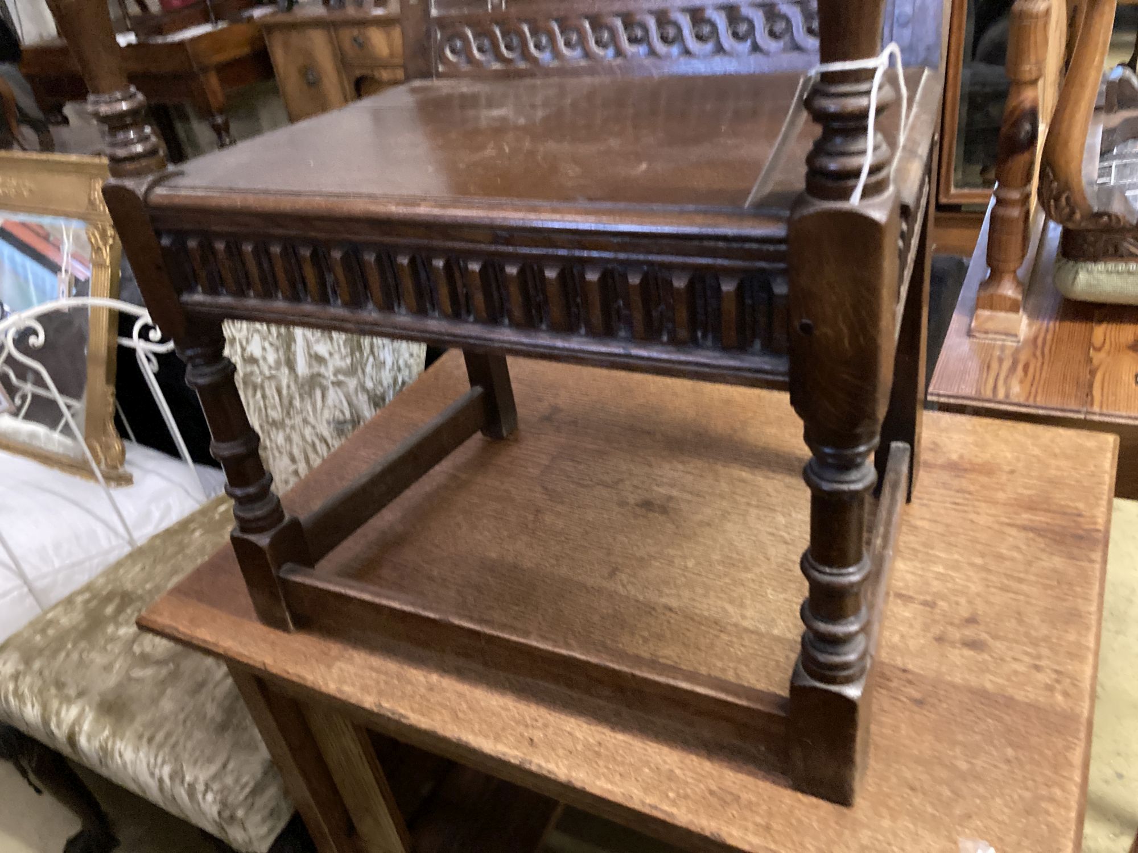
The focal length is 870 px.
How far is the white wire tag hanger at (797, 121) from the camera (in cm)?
47.1
